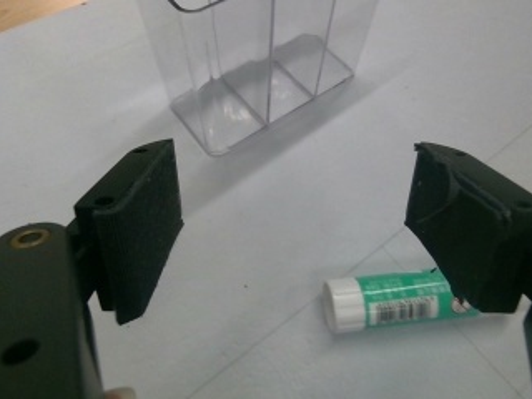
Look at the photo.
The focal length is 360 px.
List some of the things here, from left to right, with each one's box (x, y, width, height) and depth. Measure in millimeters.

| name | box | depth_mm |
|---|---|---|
| clear plastic container | [138, 0, 239, 155] | 178 |
| green glue stick | [323, 269, 156, 63] | 164 |

